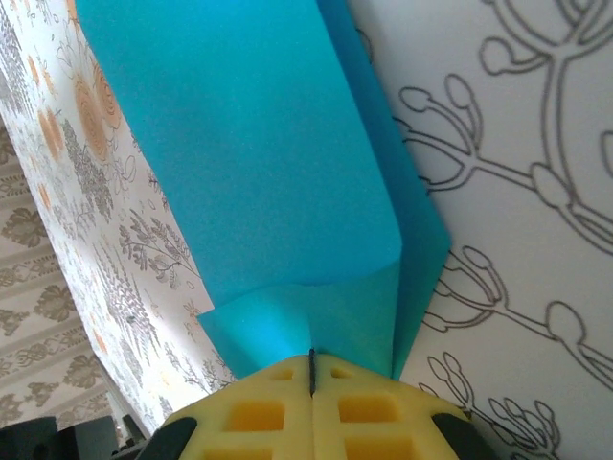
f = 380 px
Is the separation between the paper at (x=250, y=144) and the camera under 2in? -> No
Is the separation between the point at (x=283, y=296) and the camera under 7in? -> Yes
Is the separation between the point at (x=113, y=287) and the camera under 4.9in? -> No
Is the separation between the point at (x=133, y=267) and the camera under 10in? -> Yes
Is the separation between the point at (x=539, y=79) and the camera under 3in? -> Yes
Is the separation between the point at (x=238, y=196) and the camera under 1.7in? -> No
